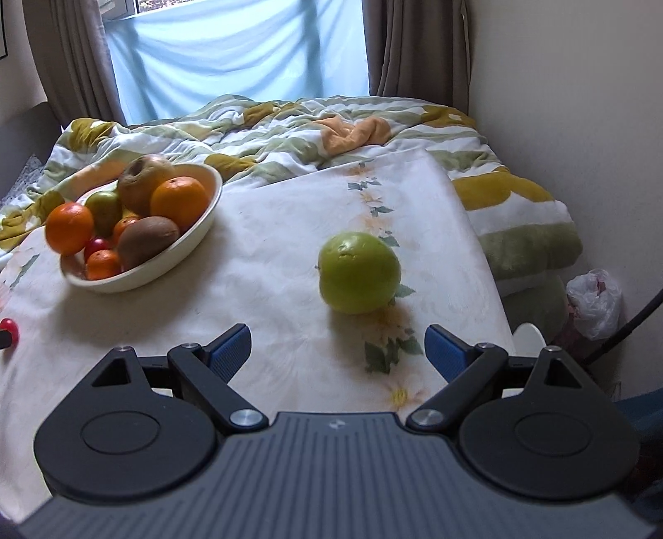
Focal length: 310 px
The camera is separated from the spot at (283, 97) by 134.7 centimetres.
From the spot at (273, 45) to the spot at (272, 104) it is 41.3 centimetres.
As for the spot at (257, 394) and the spot at (272, 104), the farther away is the spot at (272, 104).
